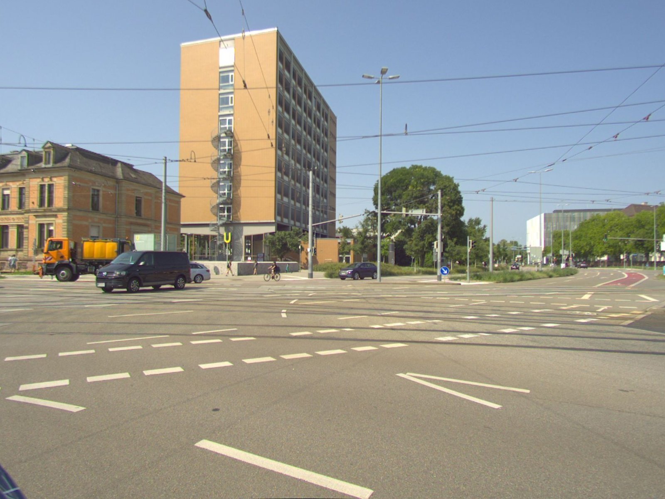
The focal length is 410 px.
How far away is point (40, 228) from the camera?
42.8m

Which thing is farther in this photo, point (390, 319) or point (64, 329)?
point (390, 319)

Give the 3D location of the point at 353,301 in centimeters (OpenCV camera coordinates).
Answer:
(80, 198, 1624)

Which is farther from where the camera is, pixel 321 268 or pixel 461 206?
pixel 461 206

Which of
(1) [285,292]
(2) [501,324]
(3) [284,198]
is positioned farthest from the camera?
(3) [284,198]

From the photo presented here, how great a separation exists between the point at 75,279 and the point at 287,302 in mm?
22474

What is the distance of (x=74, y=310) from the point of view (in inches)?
494

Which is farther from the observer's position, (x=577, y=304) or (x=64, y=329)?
(x=577, y=304)

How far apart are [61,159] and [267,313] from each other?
43.3 meters

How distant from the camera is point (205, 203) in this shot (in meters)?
68.9

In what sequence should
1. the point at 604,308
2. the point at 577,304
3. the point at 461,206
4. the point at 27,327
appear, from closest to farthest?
the point at 27,327, the point at 604,308, the point at 577,304, the point at 461,206

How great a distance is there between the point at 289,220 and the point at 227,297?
5580 centimetres

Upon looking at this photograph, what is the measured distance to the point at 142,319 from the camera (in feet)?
34.7

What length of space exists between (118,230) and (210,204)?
71.2 ft

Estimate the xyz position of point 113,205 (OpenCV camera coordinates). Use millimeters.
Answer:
(-26168, -5150, 47873)

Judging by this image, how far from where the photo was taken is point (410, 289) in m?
24.4

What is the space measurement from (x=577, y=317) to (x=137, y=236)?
1623 inches

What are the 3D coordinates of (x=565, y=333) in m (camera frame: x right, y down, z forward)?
(5.13, 1.81, 9.52)

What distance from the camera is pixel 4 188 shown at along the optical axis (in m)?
44.9

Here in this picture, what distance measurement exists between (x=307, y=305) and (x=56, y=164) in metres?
41.9

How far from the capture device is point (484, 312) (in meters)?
13.5

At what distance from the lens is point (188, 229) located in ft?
229

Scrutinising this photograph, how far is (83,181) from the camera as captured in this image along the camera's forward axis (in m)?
43.6
